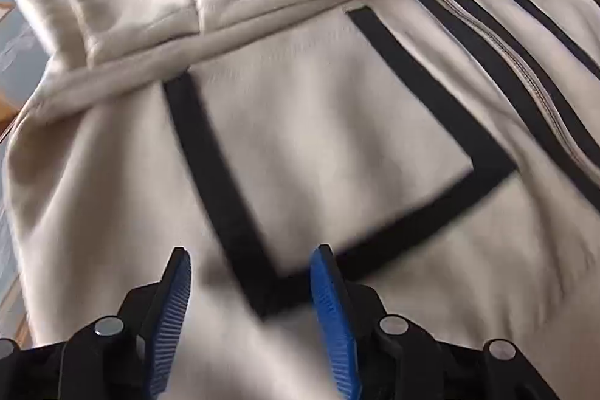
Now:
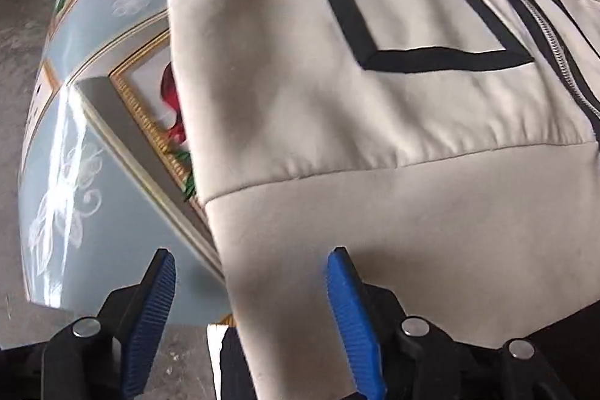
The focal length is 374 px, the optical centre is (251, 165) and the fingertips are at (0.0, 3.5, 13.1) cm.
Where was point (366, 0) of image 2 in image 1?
[253, 172]
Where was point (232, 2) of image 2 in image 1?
[79, 252]
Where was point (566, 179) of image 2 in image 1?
[571, 345]
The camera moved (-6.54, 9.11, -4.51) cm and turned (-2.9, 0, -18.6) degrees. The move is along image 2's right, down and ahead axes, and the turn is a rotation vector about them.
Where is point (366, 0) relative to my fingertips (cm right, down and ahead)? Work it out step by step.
In image 1: (253, 172)
Lens distortion: too large to triangulate
Depth ≈ 19.5 cm
Right of the camera ≈ 6.7 cm
Down from the camera ≈ -9.6 cm
Offset = (right, down, depth) - fingertips = (6.7, -9.6, 19.5) - (0.0, 3.5, 13.1) = (6.7, -13.1, 6.4) cm
Is that point where the fingertips would close? no
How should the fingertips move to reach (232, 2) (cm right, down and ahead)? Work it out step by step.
In image 1: (79, 252)
Lens distortion: too large to triangulate
Depth ≈ 18.3 cm
Right of the camera ≈ -1.0 cm
Down from the camera ≈ -8.6 cm
Offset = (right, down, depth) - fingertips = (-1.0, -8.6, 18.3) - (0.0, 3.5, 13.1) = (-1.0, -12.1, 5.2) cm
Is that point where the fingertips would close? no
